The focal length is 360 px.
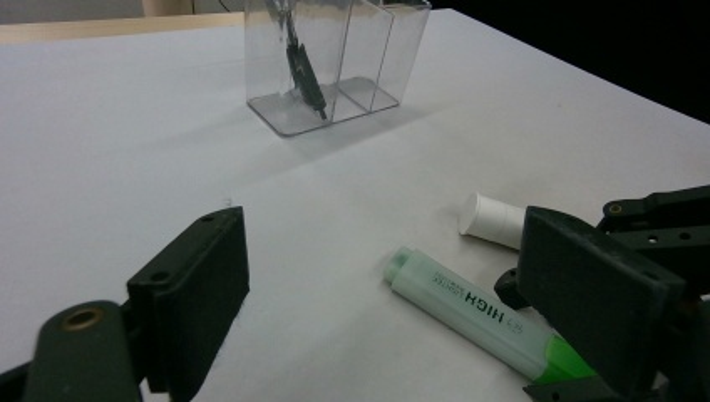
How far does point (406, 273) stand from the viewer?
0.18 metres

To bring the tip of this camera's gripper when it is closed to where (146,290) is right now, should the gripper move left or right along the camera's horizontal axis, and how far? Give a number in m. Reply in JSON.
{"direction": "left", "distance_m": 0.046}

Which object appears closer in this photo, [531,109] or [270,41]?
[270,41]

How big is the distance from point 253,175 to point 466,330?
15.1 cm

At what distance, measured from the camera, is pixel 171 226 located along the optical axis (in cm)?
18.7

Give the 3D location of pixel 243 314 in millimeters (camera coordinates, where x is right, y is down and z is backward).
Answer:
(-49, 50, -161)

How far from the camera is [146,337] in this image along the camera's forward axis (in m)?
0.07

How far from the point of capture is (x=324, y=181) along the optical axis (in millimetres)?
236

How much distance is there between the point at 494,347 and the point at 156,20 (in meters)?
0.48

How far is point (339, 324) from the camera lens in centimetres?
16.6

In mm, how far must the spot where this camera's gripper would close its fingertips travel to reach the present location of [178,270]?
63

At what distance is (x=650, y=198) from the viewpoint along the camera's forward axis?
0.17m

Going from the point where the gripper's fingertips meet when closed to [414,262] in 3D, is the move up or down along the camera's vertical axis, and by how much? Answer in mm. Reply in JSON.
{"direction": "down", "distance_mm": 23}

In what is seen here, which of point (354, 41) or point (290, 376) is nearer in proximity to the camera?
point (290, 376)

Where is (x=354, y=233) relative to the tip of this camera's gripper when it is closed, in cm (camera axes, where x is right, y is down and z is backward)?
(-1.0, 1.1, -9.4)

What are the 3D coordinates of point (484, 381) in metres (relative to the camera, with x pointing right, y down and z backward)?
(0.057, 0.079, -0.159)

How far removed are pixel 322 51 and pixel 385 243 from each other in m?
0.13

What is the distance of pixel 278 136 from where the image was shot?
26.3 centimetres

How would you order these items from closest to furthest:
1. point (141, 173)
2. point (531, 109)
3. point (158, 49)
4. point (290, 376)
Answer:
point (290, 376) < point (141, 173) < point (158, 49) < point (531, 109)

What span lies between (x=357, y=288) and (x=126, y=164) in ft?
0.51

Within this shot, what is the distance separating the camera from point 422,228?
22.1 cm

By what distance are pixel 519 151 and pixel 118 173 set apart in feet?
0.98

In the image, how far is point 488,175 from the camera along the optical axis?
276 millimetres

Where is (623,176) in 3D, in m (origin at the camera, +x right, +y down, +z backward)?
(0.233, -0.021, -0.312)

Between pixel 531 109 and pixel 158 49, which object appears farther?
pixel 531 109

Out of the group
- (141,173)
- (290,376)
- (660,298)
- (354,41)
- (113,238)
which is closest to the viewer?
(660,298)

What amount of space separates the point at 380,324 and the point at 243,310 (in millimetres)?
63
